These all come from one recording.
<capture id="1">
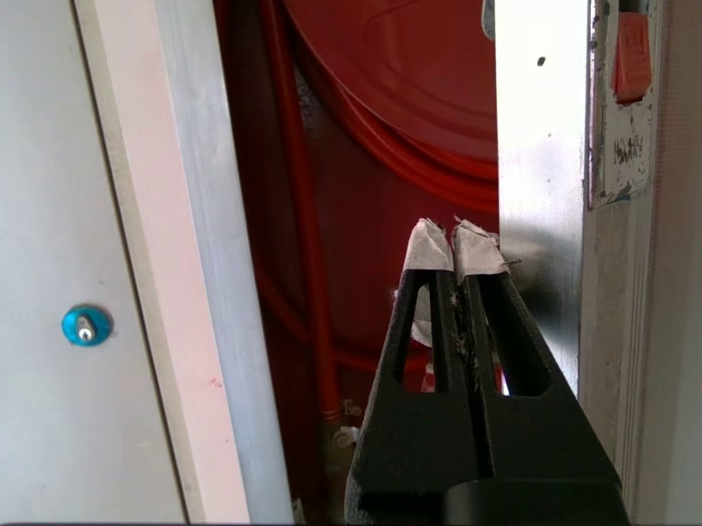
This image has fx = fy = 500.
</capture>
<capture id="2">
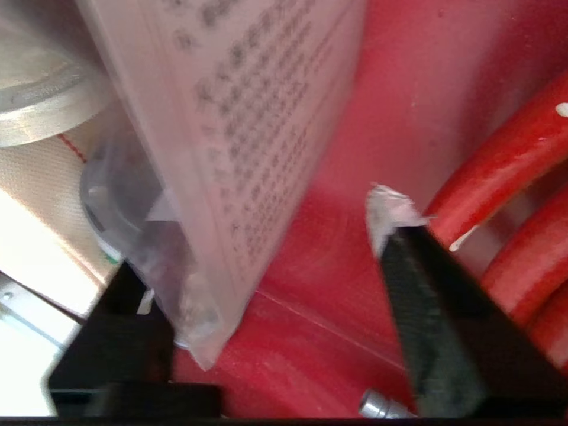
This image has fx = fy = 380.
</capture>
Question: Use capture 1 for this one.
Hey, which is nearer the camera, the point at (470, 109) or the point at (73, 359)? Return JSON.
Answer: {"answer": "point at (470, 109)"}

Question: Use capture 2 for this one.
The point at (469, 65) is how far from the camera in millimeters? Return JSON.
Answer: {"answer_mm": 166}

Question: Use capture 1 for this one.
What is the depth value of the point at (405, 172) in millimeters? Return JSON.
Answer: {"answer_mm": 478}

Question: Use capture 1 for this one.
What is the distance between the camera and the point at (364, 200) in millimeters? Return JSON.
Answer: {"answer_mm": 549}

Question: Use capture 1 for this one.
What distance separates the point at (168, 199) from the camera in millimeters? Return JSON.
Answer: {"answer_mm": 552}

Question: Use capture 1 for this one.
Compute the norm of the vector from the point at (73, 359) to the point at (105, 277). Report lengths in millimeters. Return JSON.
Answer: {"answer_mm": 106}

